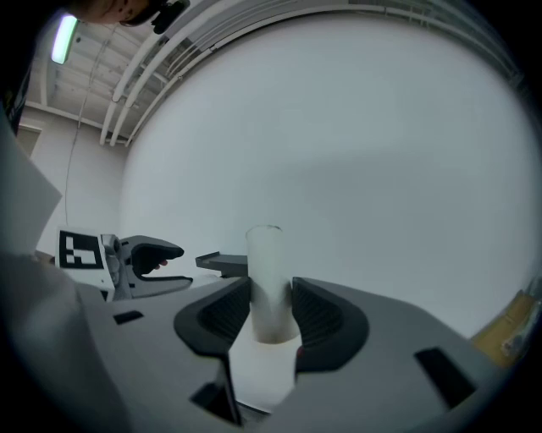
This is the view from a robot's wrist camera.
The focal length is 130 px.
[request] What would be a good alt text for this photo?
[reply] A fisheye view of a gripper with black fingertips in front of a large white surface, with pipes overhead.
[request] pixel <268, 180> vs pixel <163, 151>, which is further away
[reply] Pixel <163, 151>
[request] The tube @ <269, 271> — depth?
[reply] About 10.7 cm
[request] I'd like the distance from the camera to pixel <199, 208>.
[reply] About 39.5 cm
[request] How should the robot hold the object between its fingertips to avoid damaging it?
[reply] Gently, without squeezing too hard.
[request] Is distance camera to pixel <295, 310> smaller than 4 cm?
[reply] No
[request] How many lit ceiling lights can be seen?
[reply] Just one.
